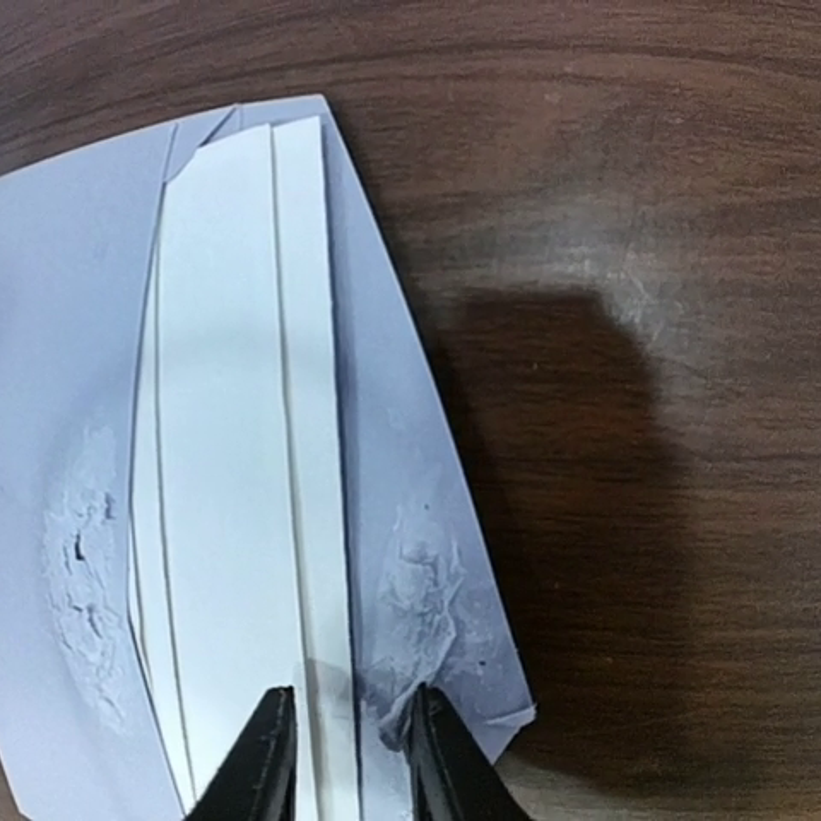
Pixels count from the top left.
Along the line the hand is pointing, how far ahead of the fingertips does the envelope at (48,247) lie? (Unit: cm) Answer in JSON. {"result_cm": 7.0}
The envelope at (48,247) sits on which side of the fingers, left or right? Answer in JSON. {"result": "left"}
